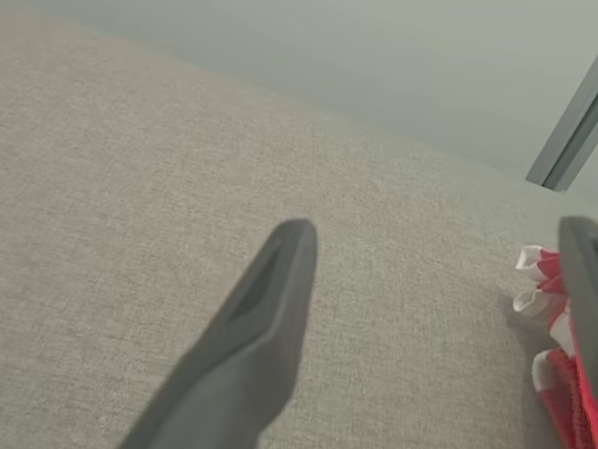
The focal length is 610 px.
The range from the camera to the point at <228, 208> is 302 mm.
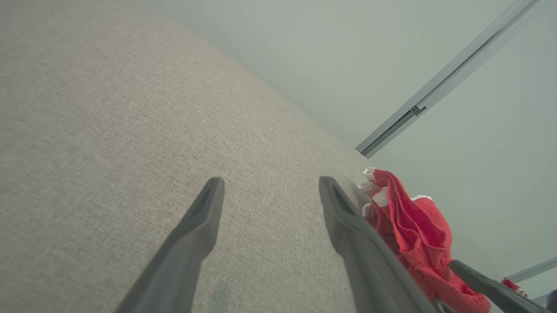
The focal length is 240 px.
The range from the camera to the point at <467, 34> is 574 mm.
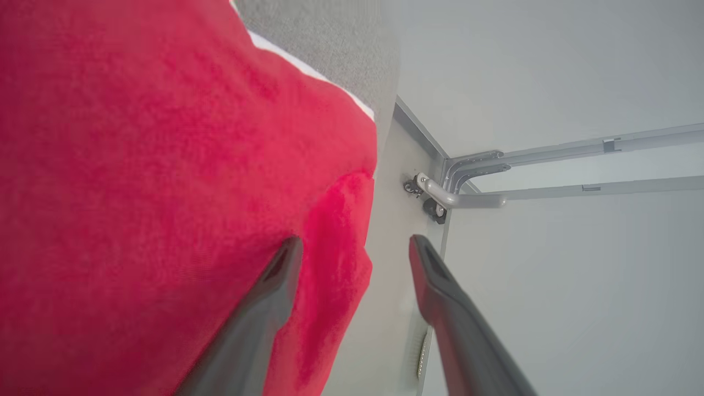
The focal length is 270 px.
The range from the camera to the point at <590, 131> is 569 mm.
